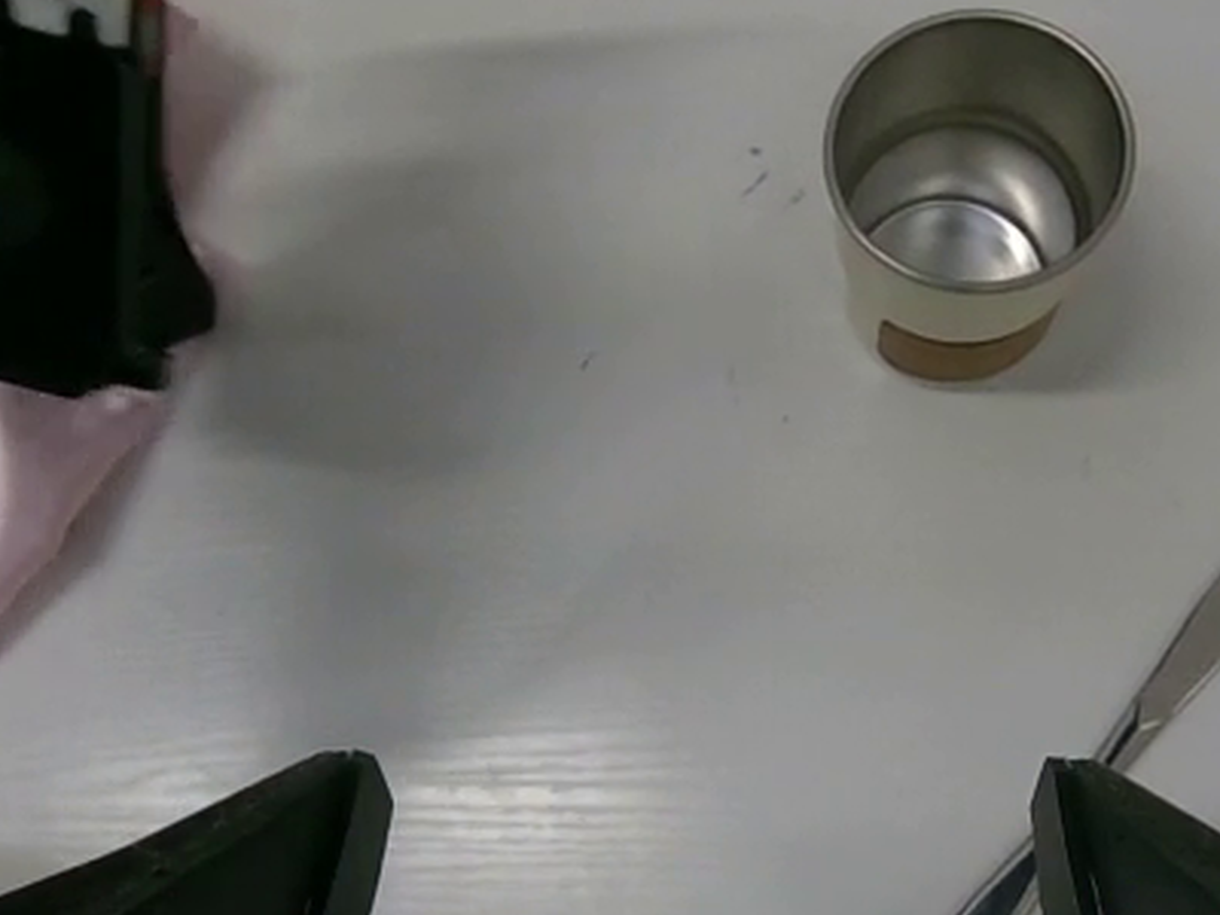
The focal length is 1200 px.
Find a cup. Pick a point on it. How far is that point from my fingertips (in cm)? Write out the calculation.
Where the fingertips would meet: at (702, 785), depth ≈ 14.9 cm
Cup: at (983, 135), depth ≈ 33.8 cm
Ahead = object depth - fingertip depth = 33.8 - 14.9 = 18.9 cm
Right of the fingertips ≈ 7.2 cm
Down from the fingertips ≈ -16.0 cm
Total distance = √(ahead² + right² + down²) = √(18.9² + 7.2² + (-16.0)²) = 25.8 cm
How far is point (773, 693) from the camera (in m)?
0.355
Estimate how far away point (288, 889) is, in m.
0.127
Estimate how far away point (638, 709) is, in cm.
35.6
